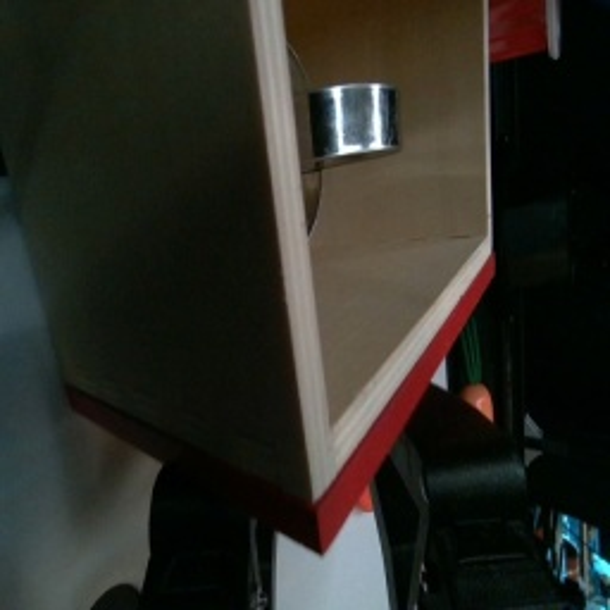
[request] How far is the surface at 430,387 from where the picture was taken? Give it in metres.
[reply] 0.100 m.
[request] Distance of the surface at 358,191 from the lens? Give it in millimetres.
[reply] 134 mm.
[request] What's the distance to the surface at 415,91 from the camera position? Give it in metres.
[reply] 0.116 m.
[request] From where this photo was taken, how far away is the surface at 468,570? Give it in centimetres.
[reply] 6.6 cm.
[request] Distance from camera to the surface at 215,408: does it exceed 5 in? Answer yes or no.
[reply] No.
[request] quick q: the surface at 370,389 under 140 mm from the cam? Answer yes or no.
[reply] Yes.
